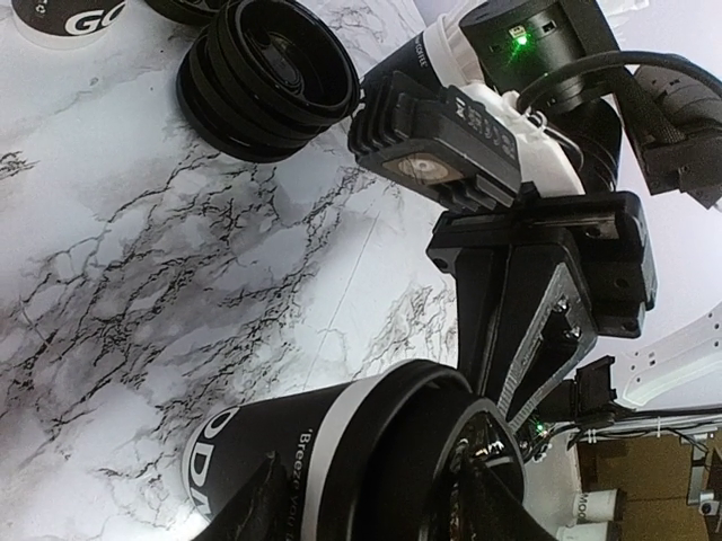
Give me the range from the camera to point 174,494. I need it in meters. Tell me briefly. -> 0.139 m, roughly.
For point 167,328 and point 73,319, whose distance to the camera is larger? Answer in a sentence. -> Point 167,328 lies farther out.
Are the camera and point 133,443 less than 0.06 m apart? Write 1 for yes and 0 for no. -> 0
